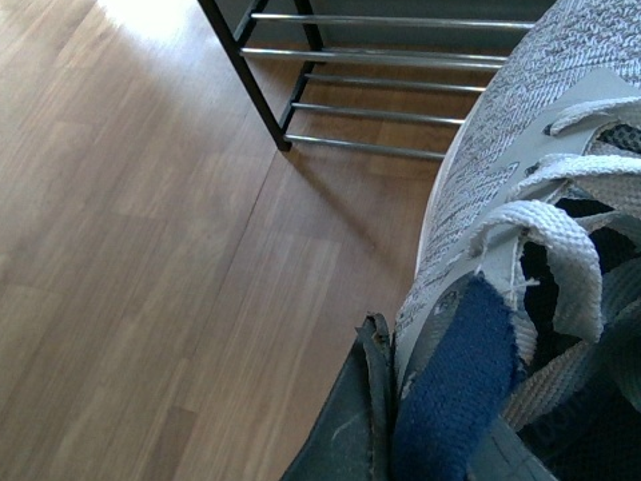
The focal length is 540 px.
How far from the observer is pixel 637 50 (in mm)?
111

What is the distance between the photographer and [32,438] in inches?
26.10

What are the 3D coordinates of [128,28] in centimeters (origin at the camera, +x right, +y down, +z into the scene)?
(-37.5, -41.6, 103.8)

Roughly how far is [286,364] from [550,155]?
55.7cm

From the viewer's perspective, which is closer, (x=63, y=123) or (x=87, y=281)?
(x=87, y=281)

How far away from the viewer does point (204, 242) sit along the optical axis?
0.735 metres

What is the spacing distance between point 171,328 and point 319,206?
24.4cm

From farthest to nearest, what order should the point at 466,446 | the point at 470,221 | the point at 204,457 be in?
the point at 204,457 → the point at 470,221 → the point at 466,446

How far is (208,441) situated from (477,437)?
0.591 metres

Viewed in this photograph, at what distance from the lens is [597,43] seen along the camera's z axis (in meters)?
0.117

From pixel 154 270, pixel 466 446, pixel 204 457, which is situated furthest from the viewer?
pixel 154 270

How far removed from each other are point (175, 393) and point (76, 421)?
0.130 metres

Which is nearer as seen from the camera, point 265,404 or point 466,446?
point 466,446

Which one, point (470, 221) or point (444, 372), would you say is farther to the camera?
point (470, 221)

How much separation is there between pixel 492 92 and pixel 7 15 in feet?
4.474

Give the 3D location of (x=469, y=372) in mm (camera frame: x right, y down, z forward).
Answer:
(18, 16, 66)

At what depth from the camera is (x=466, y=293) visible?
0.236ft

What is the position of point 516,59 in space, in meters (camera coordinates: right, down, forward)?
(0.052, -0.048, 0.138)

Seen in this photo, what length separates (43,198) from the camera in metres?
0.869

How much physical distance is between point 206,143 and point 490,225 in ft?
2.599

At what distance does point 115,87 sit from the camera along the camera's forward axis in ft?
3.149

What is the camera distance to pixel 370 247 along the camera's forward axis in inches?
26.10

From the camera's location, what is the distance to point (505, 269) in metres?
0.072
